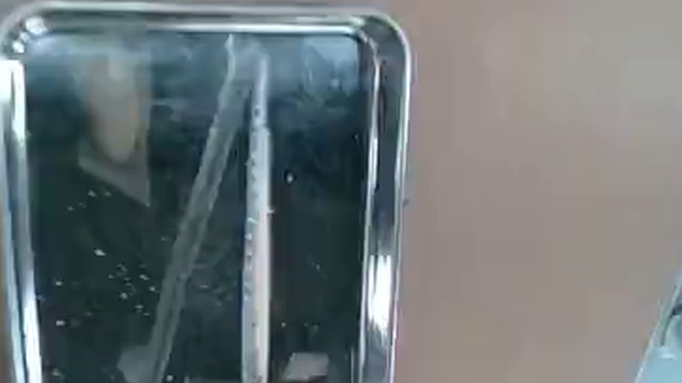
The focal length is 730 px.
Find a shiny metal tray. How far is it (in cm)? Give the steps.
Position in the image: (203, 156)
Edge pixels: (4, 261), (397, 230)
Size in pixels = √((397 - 4)² + (261 - 230)²) = 394 px
True size ≈ 21.3 cm
Distance from the camera = focal length × true size / size in pixels = 730 × 21.3 / 394 = 39.5 cm
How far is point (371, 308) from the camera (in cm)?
43.4
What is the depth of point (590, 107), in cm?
45.8
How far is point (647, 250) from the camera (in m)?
0.506
